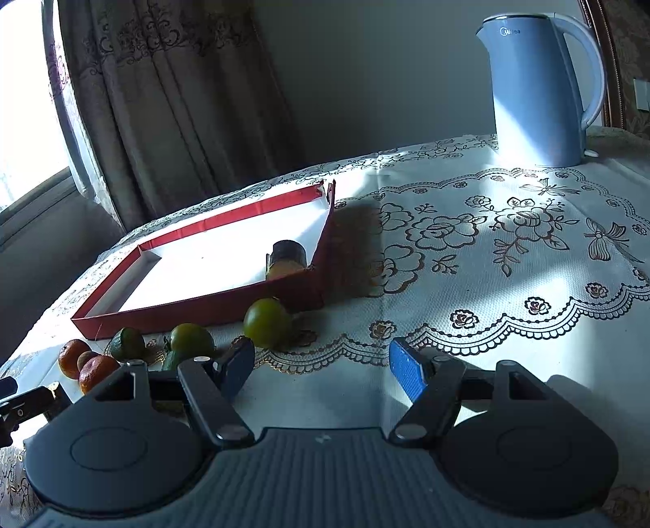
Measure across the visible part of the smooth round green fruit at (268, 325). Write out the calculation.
Real size ~ 3.1 cm
Opposite edges: (250, 306), (282, 339)
Size in pixels = sqrt((282 - 250)**2 + (339 - 306)**2) = 46 px
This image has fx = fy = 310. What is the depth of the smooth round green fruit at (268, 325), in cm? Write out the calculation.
Distance from the camera = focal length * real size / size in pixels = 310 * 3.1 / 46 = 20.9 cm
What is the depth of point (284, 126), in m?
1.255
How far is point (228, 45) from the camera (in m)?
0.959
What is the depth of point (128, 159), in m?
0.737
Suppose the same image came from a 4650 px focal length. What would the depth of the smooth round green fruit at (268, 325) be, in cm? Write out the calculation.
Distance from the camera = focal length * real size / size in pixels = 4650 * 3.1 / 46 = 313.4 cm
